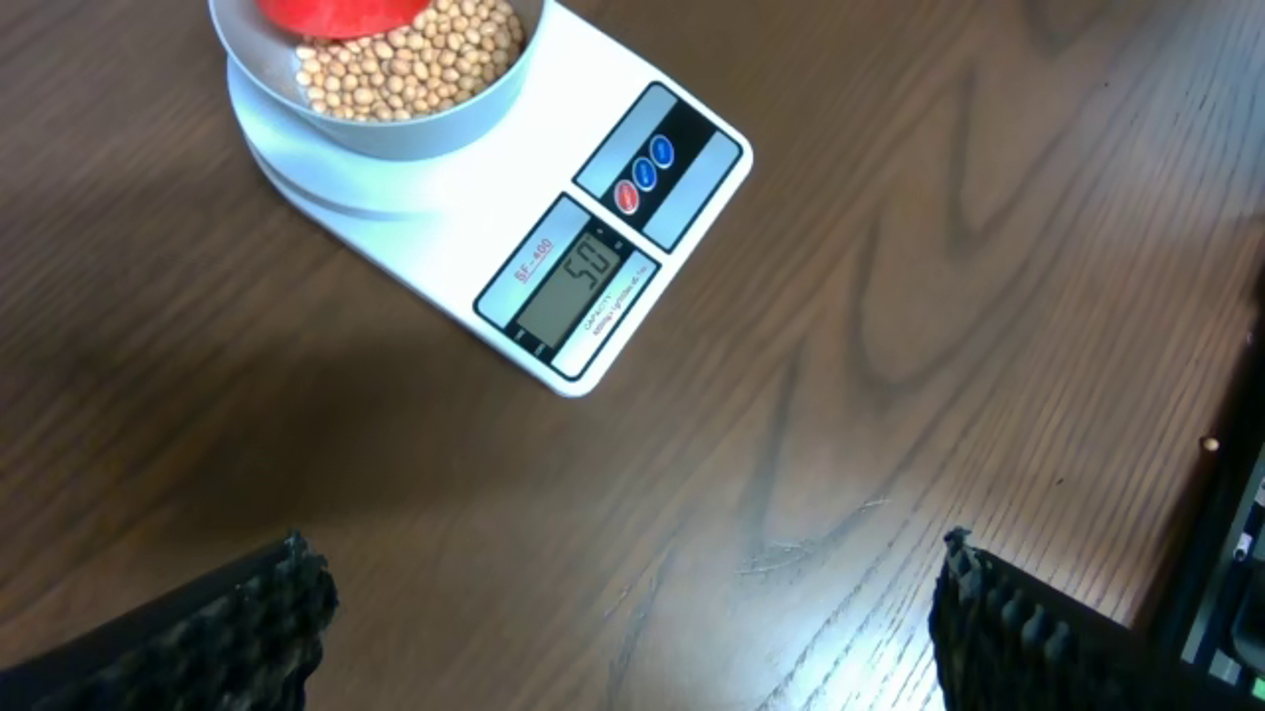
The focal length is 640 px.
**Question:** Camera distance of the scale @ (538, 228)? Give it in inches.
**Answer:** 11.0 inches.

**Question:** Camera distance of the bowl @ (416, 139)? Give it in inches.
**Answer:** 9.2 inches.

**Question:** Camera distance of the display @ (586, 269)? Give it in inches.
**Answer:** 11.1 inches.

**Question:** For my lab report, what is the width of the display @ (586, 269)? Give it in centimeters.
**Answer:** 2.1 centimeters.

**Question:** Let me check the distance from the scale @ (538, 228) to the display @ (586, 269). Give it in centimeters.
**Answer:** 2.7 centimeters.

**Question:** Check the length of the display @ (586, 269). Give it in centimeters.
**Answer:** 5.0 centimeters.

